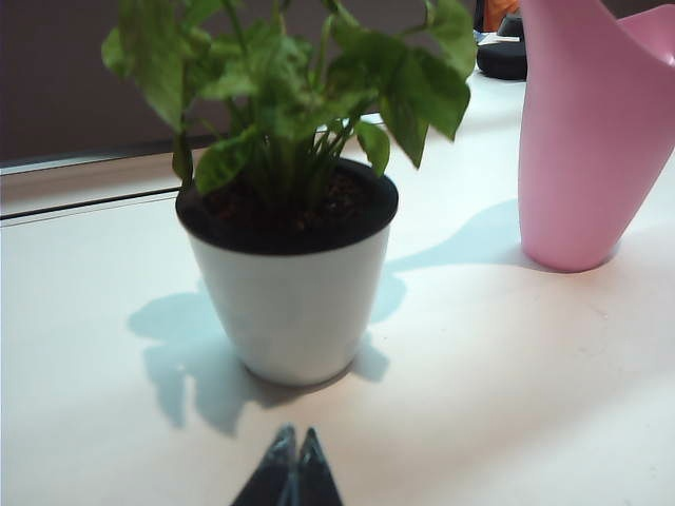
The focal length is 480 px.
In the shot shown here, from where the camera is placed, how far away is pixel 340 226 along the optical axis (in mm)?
260

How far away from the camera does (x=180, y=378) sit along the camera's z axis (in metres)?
0.33

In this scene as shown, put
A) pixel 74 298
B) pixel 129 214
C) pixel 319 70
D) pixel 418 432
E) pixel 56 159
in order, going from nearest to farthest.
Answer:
1. pixel 319 70
2. pixel 418 432
3. pixel 74 298
4. pixel 129 214
5. pixel 56 159

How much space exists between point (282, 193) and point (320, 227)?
1.43 inches

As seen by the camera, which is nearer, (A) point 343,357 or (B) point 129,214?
(A) point 343,357

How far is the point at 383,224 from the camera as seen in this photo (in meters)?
0.26

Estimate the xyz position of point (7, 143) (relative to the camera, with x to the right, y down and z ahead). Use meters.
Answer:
(-0.421, -0.138, 0.597)

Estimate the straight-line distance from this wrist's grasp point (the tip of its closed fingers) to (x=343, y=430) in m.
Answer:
0.21

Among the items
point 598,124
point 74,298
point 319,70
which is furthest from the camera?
point 74,298

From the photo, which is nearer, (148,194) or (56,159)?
(148,194)

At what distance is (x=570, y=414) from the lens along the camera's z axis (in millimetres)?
308

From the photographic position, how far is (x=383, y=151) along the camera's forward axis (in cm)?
28.7

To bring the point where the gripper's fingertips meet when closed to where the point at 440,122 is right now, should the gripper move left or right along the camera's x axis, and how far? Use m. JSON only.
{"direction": "right", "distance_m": 0.051}

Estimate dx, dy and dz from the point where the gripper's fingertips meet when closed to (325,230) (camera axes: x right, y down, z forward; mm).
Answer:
(-2, -51, 160)

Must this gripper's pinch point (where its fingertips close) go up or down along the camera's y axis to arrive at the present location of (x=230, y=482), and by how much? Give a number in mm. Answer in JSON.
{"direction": "down", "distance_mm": 88}

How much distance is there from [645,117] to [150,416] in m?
0.39

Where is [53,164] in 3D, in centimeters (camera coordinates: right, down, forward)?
(-38.7, -11.8, 63.6)

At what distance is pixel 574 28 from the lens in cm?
31.3

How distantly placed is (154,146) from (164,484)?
52.2 centimetres

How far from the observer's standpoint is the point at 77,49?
57.1 cm

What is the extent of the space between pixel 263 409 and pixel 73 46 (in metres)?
0.51

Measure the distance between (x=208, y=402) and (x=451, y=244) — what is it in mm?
283

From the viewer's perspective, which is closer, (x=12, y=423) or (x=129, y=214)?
(x=12, y=423)

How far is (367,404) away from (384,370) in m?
0.03

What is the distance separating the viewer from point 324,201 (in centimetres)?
29.6

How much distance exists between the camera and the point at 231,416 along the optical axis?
0.997 ft

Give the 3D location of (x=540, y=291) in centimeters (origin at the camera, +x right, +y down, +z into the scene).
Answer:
(16.9, 3.2, 41.8)
